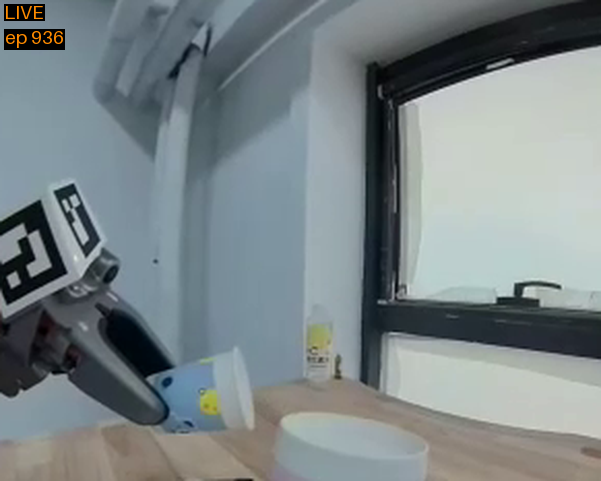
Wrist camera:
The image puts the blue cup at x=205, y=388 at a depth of 21.9 cm.
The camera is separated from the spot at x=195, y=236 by 146.4 cm.
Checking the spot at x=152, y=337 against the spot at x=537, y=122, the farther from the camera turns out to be the spot at x=537, y=122.
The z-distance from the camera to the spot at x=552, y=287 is 64.6 cm.
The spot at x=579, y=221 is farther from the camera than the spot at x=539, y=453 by 33.2 cm.
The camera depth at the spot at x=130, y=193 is 158.8 cm.
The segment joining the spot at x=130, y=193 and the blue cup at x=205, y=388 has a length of 162.9 cm.
